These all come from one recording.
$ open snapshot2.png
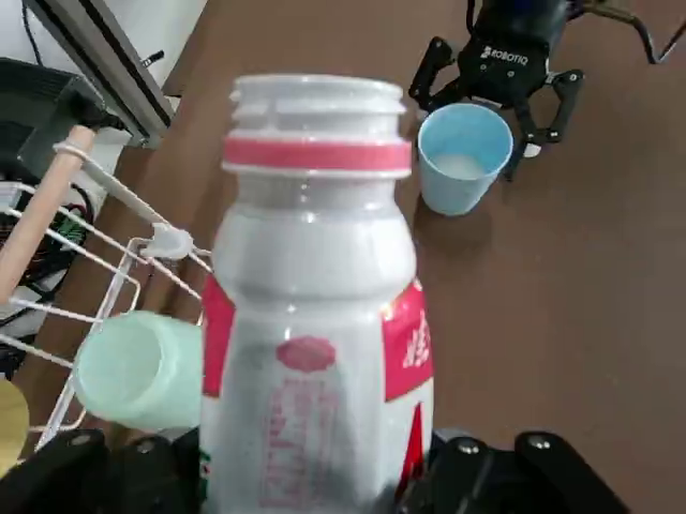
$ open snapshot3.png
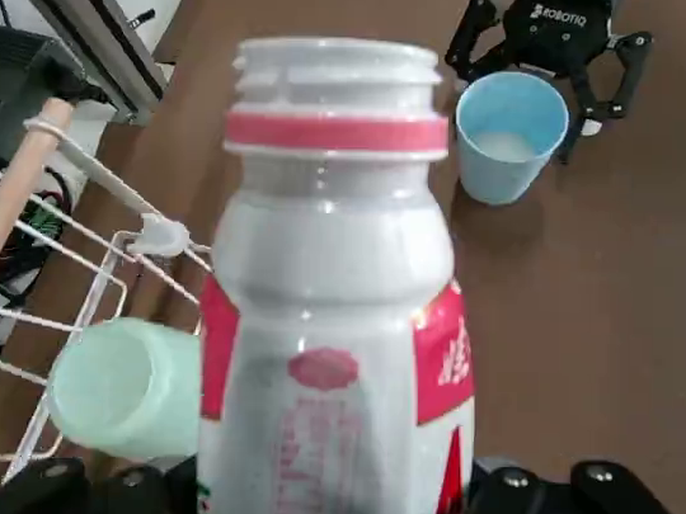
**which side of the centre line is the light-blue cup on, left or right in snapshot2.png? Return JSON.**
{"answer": "right"}

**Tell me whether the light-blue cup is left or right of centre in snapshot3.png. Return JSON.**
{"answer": "right"}

